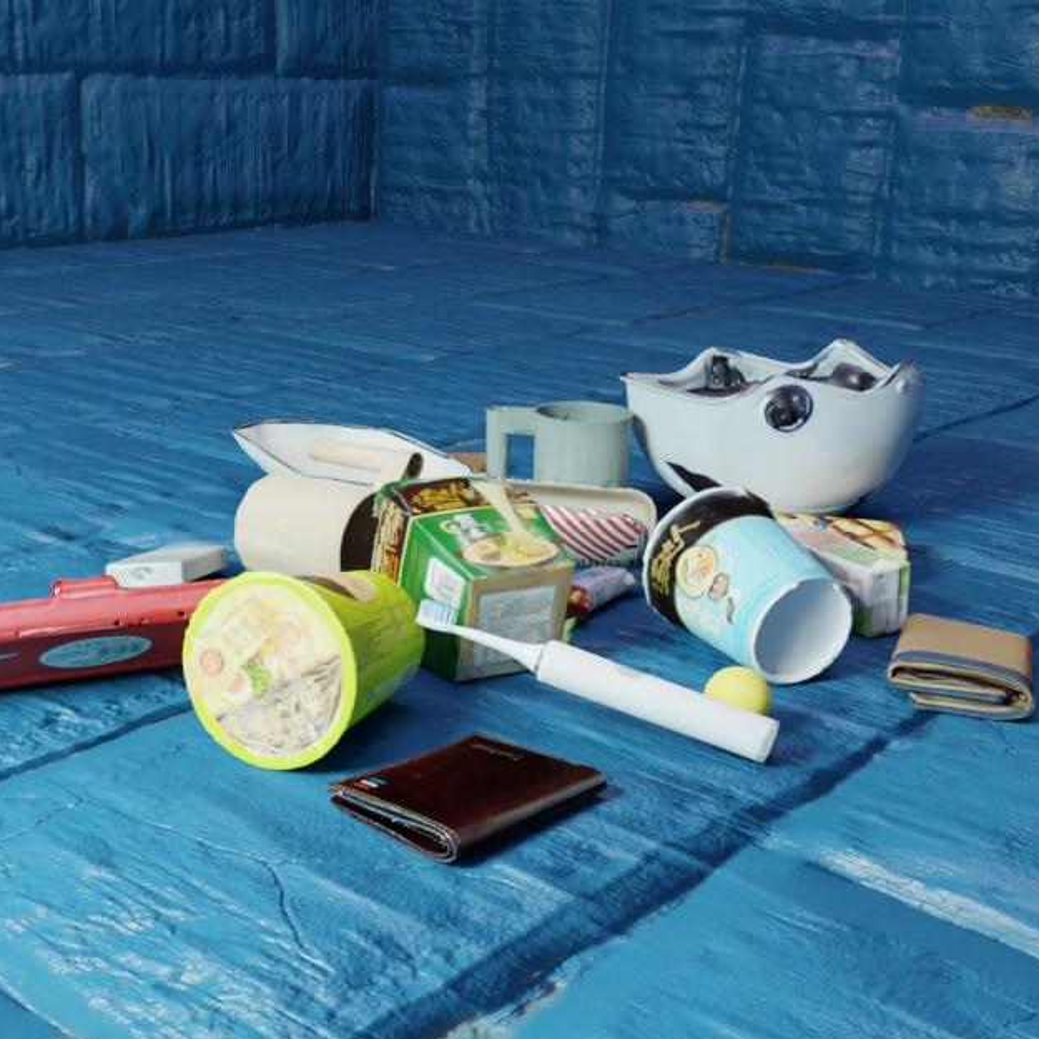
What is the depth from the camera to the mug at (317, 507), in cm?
114.1
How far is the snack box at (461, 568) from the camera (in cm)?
100.9
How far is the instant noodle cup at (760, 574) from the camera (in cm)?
102.2
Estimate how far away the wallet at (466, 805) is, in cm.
81.7
